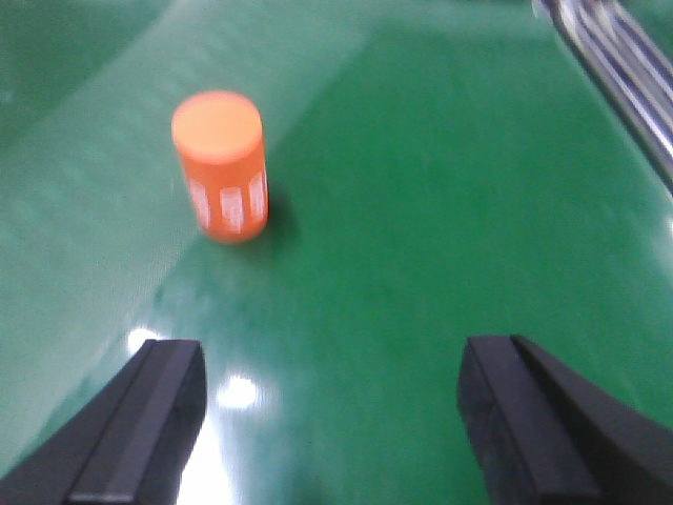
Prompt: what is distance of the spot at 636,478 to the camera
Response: Around 3 inches

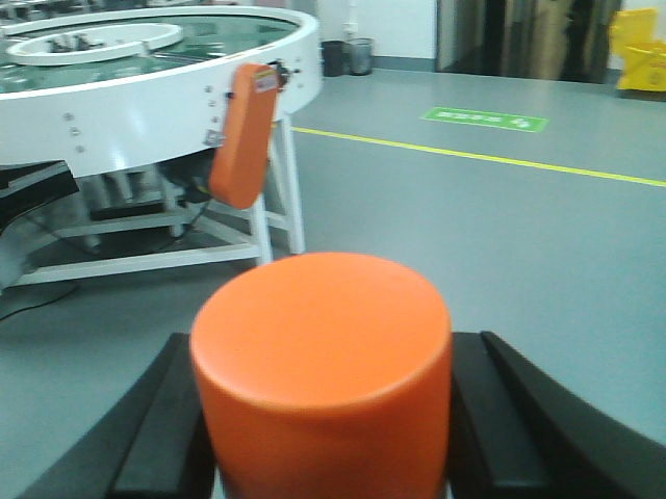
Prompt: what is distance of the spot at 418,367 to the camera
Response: Around 3 inches

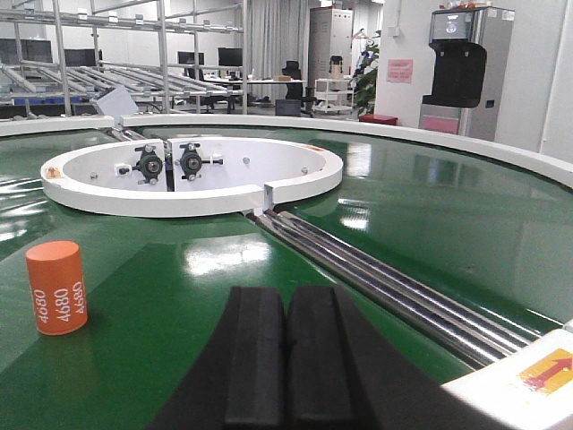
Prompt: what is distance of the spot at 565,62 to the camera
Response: Around 114 inches

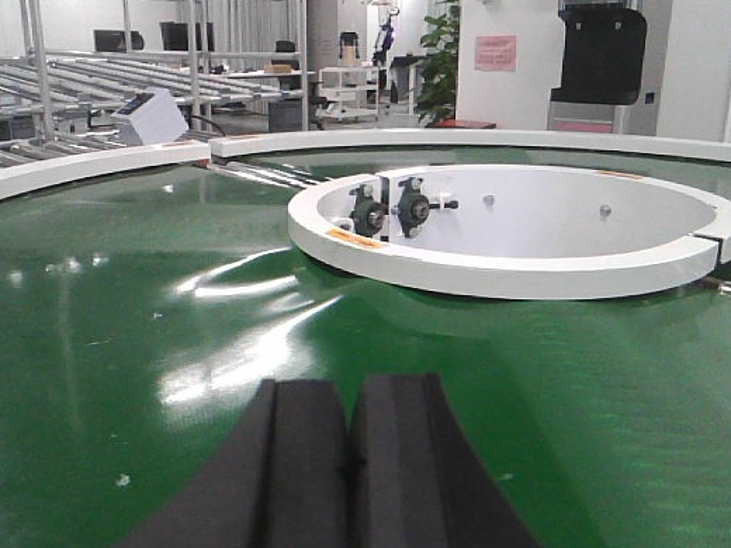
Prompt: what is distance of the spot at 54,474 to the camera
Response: Around 16 inches

